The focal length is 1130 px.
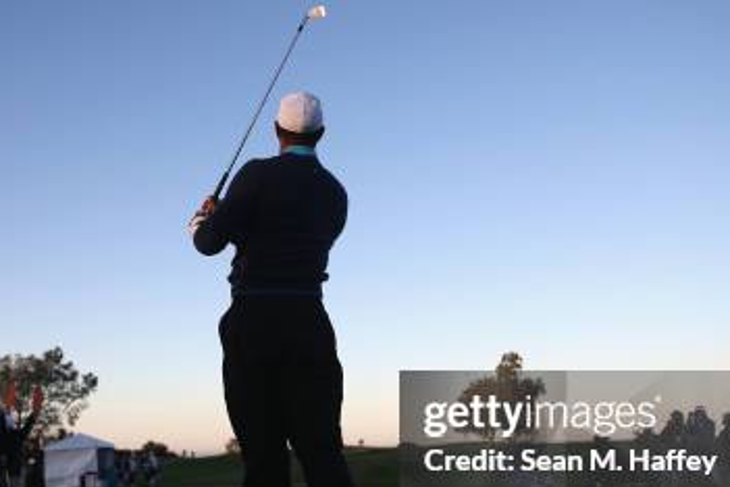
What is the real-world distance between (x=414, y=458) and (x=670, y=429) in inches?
670

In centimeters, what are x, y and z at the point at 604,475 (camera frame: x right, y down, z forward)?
(462, 450, 2221)

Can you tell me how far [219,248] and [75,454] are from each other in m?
60.8

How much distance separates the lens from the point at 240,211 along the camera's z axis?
4.70 meters

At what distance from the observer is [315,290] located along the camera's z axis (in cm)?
477

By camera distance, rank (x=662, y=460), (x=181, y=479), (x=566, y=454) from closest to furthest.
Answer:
(x=662, y=460), (x=566, y=454), (x=181, y=479)

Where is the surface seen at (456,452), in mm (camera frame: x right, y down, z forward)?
(2678, 6145, 33387)

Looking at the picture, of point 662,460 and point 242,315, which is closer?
point 242,315

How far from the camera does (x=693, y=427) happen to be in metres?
19.1

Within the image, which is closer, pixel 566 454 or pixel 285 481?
pixel 285 481

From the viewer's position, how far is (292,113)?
498 cm

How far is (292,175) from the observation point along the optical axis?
15.9ft

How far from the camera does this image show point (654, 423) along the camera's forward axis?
2034cm

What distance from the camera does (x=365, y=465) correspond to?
58185 mm

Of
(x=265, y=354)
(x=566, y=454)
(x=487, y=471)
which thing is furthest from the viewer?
(x=487, y=471)

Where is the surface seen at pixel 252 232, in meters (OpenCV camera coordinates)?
(-0.47, -0.05, 4.75)

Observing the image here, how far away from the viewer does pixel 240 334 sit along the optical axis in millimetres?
4647

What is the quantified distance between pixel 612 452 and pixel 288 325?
18112mm

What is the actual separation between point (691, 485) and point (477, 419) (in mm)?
7133

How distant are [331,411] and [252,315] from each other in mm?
509

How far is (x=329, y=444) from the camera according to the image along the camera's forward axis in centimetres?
456

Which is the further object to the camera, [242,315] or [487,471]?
[487,471]

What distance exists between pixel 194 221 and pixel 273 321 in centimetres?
62
